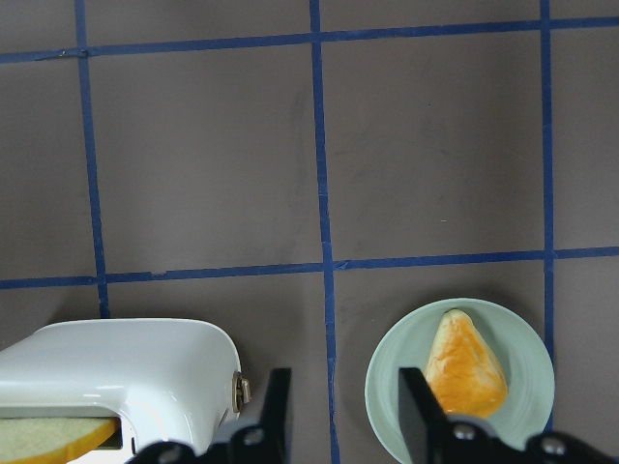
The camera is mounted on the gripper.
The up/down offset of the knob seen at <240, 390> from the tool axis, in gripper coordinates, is 12.5 centimeters down.
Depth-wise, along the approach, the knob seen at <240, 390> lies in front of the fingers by 27.6 centimeters.
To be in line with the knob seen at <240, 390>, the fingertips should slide 8.4 centimeters left.
